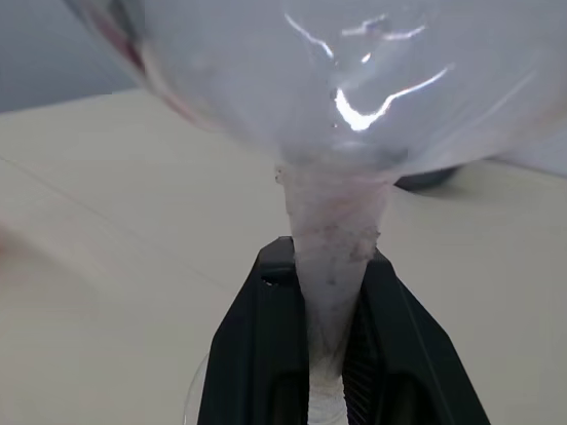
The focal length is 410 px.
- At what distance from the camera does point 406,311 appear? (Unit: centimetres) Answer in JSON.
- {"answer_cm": 6.8}
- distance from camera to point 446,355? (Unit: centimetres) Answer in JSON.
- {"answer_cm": 6.3}
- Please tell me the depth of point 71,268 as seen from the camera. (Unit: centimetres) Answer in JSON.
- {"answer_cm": 27.7}
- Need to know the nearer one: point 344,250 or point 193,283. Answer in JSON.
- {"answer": "point 344,250"}
